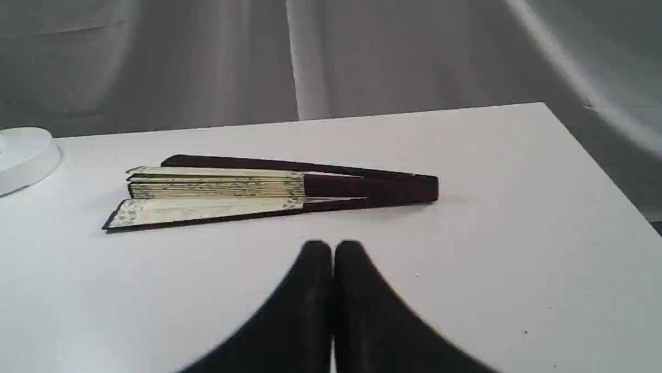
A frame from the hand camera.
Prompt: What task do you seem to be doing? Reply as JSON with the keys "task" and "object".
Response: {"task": "probably reaching for or manipulating the object on the table", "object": "folding fan"}

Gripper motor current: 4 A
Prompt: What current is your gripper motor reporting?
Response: 4 A

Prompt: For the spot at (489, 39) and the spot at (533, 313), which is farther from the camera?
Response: the spot at (489, 39)

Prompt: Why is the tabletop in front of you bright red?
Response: It isn't red; it's white.

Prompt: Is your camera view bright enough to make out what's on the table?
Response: Yes, it's well lit.

